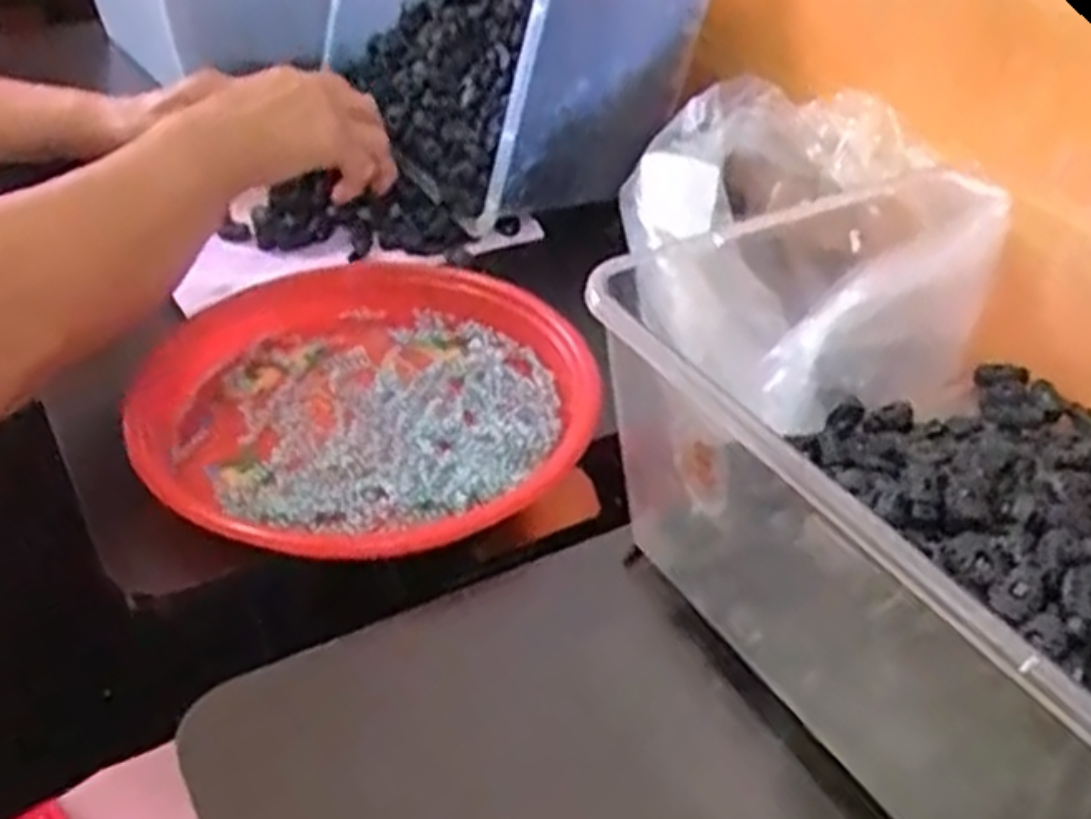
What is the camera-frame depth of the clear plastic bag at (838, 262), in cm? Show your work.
Edge pixels: (620, 213), (1010, 213)
Physical size across the view ≈ 22.6 cm
Apparent size = 1010 − 620 = 390 px
Focal length ≈ 1120 px
Distance from the camera = focal length × physical size / apparent size = 1120 × 22.6 / 390 = 64.9 cm
